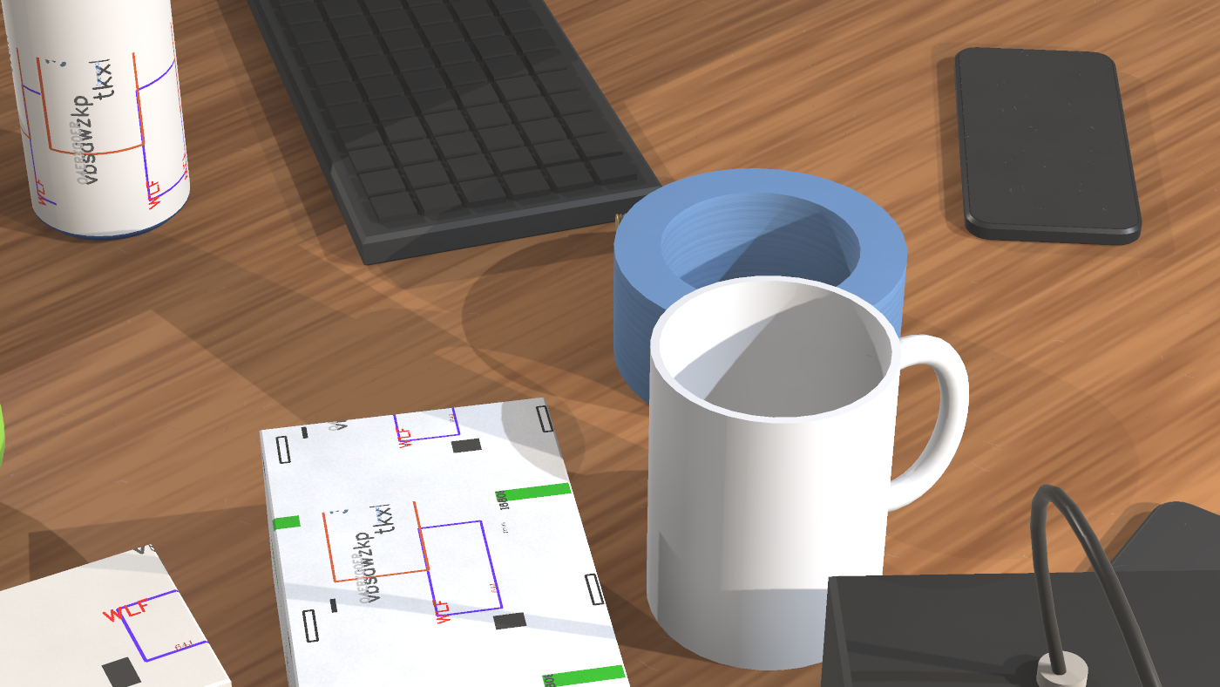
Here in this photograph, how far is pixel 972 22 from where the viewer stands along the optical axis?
1.23 m

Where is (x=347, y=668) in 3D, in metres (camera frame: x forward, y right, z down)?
(0.768, -0.078, 0.096)

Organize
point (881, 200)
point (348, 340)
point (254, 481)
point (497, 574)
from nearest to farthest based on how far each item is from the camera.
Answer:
point (497, 574) → point (254, 481) → point (348, 340) → point (881, 200)

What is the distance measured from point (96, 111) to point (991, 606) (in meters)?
0.44

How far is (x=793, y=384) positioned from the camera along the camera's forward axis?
0.89 m

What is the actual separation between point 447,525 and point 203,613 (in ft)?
0.38

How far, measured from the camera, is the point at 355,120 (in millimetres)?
1117

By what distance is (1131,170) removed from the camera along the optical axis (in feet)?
3.62

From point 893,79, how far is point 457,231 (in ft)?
0.79

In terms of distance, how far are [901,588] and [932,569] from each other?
12.9 centimetres

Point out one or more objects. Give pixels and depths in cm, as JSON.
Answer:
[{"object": "phone", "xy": [1044, 147], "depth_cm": 111.8}]

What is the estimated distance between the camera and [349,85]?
3.746 feet

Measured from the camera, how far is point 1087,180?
43.17 inches

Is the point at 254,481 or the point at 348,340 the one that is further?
the point at 348,340

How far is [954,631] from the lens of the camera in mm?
764

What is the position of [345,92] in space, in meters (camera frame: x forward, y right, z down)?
(1.136, -0.116, -0.110)

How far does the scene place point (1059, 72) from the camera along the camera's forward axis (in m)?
1.17
